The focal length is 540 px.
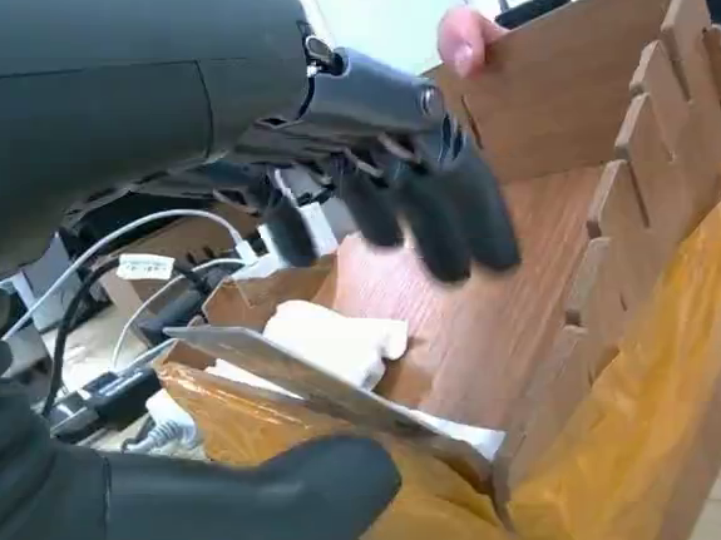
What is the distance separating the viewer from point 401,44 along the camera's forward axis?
1.440ft

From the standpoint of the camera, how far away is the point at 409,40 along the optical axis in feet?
1.459

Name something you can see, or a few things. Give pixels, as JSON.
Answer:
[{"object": "card", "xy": [284, 367]}]

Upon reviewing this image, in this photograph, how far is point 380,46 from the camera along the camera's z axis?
1.391 feet

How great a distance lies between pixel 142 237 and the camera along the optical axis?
2.244 feet

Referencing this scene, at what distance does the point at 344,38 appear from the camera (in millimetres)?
404
